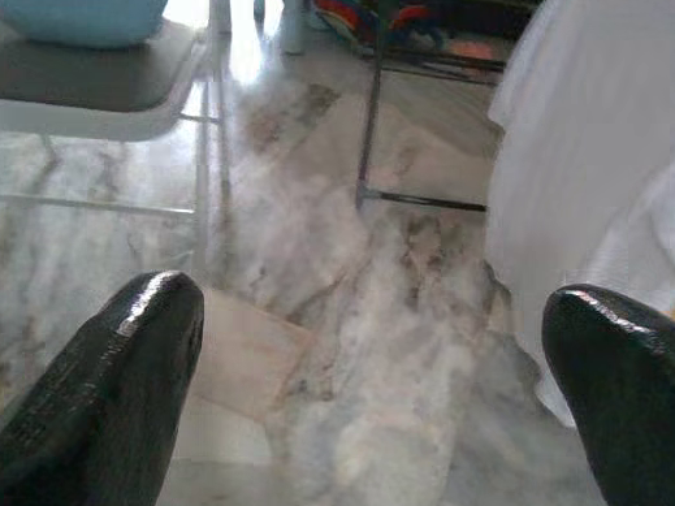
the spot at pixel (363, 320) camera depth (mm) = 1025
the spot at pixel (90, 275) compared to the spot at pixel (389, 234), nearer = spot at pixel (90, 275)
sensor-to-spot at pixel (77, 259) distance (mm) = 1032
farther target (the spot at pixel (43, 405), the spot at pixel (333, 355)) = spot at pixel (333, 355)
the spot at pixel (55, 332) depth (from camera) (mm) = 916
